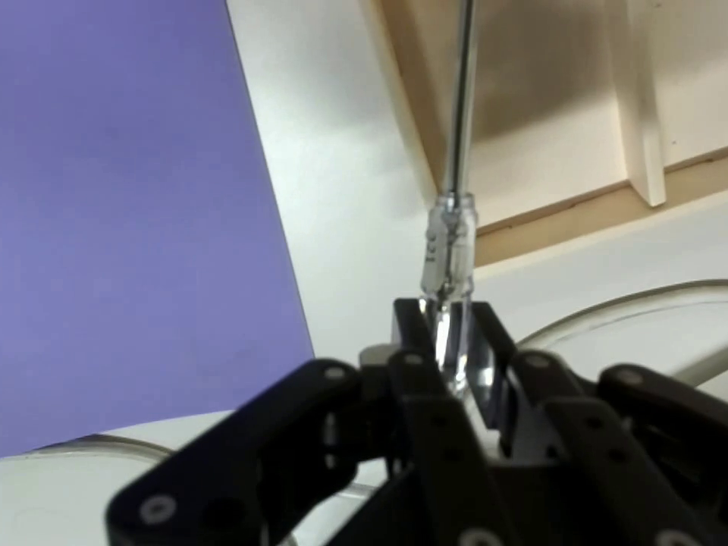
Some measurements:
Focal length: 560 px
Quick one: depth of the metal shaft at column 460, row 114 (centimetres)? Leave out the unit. 16.7
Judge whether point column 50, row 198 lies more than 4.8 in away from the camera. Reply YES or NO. YES
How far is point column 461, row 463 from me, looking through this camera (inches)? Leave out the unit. 3.4
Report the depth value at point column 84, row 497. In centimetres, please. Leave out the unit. 33.9
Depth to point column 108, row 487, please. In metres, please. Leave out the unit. 0.335
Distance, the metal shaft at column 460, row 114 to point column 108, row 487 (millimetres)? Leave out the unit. 307
